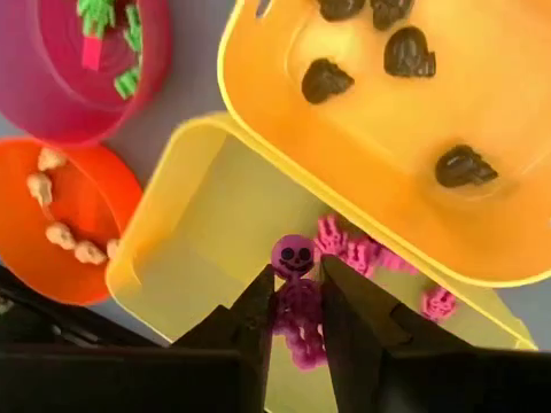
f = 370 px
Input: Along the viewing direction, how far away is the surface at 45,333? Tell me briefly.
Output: Approximately 11.6 inches.
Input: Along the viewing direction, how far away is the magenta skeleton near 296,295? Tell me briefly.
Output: Approximately 3.9 inches.
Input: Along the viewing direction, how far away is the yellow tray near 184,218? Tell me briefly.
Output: Approximately 9.7 inches.
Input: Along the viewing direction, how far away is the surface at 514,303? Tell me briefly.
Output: Approximately 8.6 inches.
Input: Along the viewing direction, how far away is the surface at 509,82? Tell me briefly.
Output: Approximately 6.8 inches.
